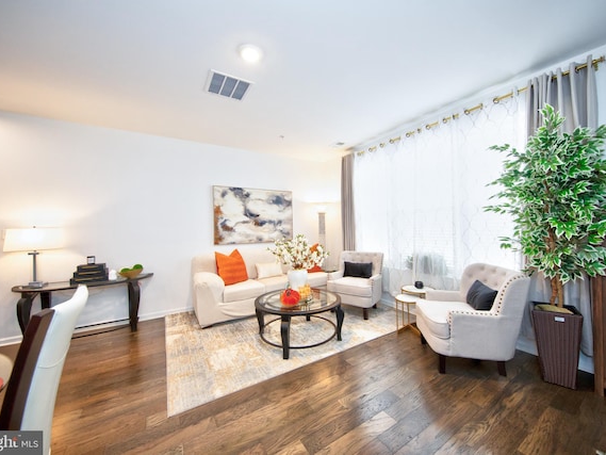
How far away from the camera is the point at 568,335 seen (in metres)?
1.76

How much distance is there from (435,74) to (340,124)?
128 centimetres

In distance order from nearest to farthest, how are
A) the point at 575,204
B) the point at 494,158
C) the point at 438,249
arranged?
the point at 575,204 < the point at 494,158 < the point at 438,249

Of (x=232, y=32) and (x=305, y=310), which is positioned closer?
(x=232, y=32)

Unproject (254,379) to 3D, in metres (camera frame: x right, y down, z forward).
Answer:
(-0.41, 1.29, 2.06)

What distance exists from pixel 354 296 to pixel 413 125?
252 cm

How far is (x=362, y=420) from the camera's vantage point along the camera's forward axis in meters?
1.59

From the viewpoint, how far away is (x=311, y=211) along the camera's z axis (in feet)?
16.2

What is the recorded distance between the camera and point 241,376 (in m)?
2.11

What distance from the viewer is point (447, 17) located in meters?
1.64

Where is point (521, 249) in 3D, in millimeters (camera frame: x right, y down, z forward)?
(1864, 189, 1992)

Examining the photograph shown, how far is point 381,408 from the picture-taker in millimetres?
1685

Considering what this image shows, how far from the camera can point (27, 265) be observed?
2970mm

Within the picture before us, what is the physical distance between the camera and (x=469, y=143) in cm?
267

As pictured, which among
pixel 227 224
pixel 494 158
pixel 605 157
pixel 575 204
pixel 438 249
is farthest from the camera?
pixel 227 224

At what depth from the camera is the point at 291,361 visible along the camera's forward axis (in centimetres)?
230

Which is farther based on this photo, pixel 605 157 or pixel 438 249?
pixel 438 249

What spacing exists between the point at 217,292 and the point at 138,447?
1766 mm

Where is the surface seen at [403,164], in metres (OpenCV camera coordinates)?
(1.45, -0.91, 3.43)

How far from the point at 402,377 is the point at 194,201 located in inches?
142

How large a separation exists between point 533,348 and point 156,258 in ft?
15.3

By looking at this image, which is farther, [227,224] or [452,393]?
[227,224]

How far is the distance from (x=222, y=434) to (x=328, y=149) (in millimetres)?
3980
